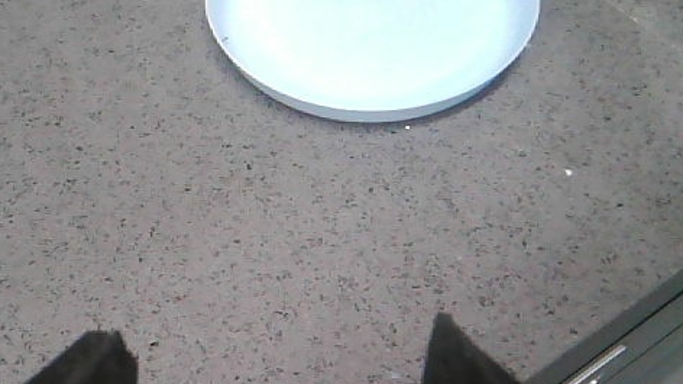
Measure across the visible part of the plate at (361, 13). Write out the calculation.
True span: about 17.8 cm
Edges: (207, 13), (537, 13)
Span in the image = 537 - 207 = 330 px
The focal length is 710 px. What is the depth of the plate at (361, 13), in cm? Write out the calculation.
Distance from the camera = focal length * true span / span in the image = 710 * 17.8 / 330 = 38.3 cm
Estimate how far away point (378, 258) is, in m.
0.32
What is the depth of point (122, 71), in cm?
39.7
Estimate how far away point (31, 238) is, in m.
0.34
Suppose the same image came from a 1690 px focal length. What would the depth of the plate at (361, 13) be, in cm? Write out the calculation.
Distance from the camera = focal length * true span / span in the image = 1690 * 17.8 / 330 = 91.2 cm
